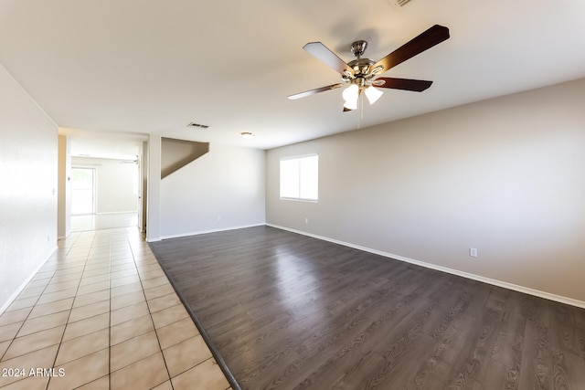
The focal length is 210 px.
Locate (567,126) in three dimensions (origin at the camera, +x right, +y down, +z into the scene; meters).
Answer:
(3.04, -0.76, 2.36)

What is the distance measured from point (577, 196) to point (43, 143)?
7.00 metres

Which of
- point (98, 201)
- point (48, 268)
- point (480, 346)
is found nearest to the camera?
point (480, 346)

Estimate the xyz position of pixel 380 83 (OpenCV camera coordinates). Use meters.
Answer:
(0.75, -0.94, 1.80)

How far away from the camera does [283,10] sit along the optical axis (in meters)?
1.40

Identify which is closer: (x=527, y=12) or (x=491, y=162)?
(x=527, y=12)

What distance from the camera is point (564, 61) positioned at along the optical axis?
1975 millimetres

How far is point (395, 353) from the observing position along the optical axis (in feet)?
5.48

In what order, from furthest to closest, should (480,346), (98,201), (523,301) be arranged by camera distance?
(98,201) → (523,301) → (480,346)

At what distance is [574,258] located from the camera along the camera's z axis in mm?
2350

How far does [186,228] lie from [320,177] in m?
3.64

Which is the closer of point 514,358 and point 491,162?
point 514,358

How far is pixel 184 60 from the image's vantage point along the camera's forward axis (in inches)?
76.4

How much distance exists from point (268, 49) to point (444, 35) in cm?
125

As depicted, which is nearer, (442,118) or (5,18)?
(5,18)

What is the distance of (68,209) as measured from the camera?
206 inches

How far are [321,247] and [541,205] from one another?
10.4ft

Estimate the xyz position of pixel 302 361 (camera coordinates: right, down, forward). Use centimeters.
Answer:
(7, 124, 158)

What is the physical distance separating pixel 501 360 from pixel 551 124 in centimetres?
261

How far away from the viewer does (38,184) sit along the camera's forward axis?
3027mm

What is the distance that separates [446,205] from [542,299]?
55.6 inches

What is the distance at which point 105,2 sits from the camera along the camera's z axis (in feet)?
4.35

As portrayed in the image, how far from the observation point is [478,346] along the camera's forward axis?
1.75 meters
